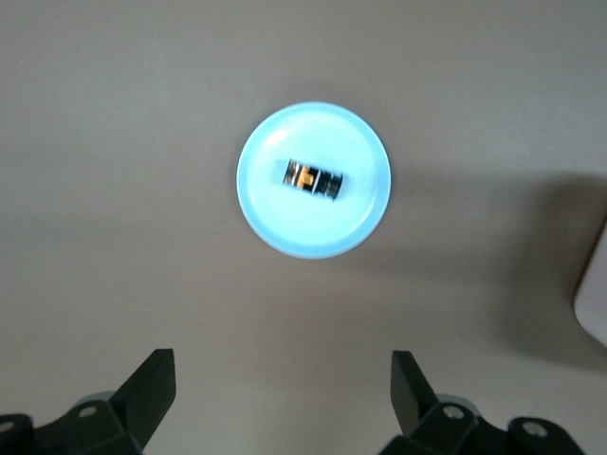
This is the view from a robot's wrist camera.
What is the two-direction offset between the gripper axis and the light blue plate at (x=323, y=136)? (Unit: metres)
right 0.031 metres, then up 0.151 metres
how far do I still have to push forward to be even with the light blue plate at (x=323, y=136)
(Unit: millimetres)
292 millimetres
